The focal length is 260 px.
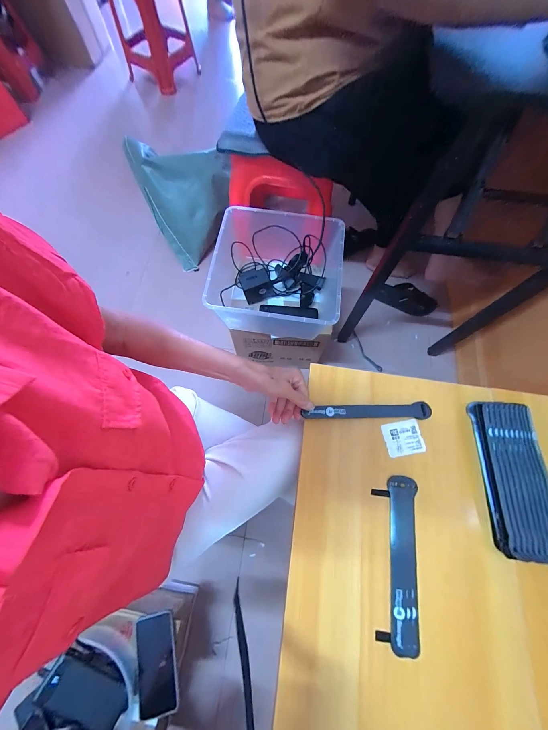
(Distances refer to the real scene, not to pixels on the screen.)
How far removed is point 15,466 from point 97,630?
0.69 meters

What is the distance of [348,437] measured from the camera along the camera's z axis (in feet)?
1.32

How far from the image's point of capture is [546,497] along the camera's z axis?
0.35m

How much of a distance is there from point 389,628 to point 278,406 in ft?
1.01

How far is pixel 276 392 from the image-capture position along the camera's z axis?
0.37m

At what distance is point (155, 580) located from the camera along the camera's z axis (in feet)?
1.18

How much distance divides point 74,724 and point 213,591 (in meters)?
0.33

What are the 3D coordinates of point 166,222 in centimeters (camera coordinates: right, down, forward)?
(-45.2, -60.3, 109.1)

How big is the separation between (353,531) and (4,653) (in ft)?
1.15

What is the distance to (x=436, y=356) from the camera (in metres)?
0.99

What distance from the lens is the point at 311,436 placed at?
1.350 ft

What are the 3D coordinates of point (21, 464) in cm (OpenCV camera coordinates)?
(-14.8, 5.9, 15.2)

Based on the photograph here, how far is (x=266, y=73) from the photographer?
1.787 ft

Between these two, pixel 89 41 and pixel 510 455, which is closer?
pixel 510 455

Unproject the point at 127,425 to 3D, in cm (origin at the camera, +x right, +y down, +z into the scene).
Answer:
(-13.5, 5.6, 23.9)

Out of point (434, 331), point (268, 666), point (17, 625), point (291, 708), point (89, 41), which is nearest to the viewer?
point (17, 625)

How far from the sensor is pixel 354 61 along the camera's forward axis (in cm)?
49.6

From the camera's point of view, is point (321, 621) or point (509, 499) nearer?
point (321, 621)

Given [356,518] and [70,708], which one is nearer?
[356,518]

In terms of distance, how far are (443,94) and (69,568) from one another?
82.5cm

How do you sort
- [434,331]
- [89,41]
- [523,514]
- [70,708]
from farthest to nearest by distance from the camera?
[89,41]
[434,331]
[70,708]
[523,514]

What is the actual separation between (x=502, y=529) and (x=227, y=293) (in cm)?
70.7

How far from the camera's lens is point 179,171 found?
94.1 centimetres
